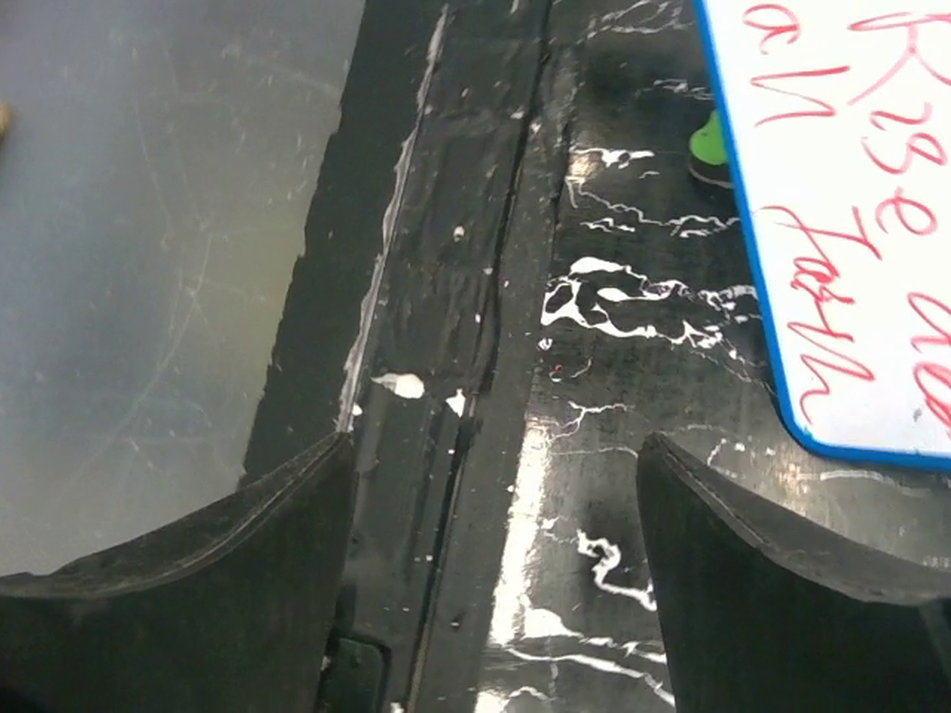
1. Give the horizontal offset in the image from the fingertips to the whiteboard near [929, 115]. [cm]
15 centimetres to the right
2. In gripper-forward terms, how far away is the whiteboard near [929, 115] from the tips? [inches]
4 inches
